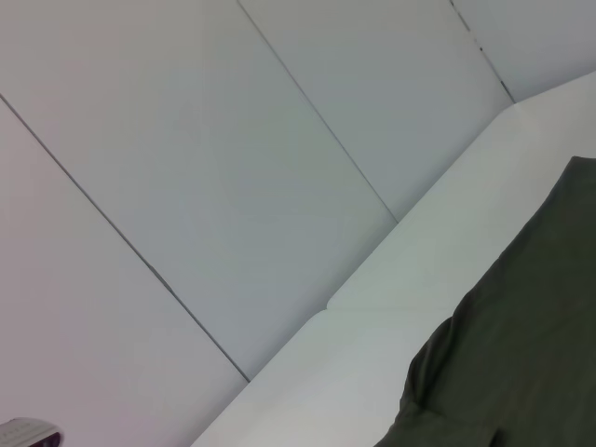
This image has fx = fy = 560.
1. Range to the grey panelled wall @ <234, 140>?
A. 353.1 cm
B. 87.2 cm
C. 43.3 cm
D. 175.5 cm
B
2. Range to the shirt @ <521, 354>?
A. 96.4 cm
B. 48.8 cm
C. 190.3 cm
B
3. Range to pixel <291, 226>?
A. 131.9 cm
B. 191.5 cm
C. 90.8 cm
C
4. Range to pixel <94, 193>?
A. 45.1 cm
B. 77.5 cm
B
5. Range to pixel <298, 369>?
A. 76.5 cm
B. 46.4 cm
A
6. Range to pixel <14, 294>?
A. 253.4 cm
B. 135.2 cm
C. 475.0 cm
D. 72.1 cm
D
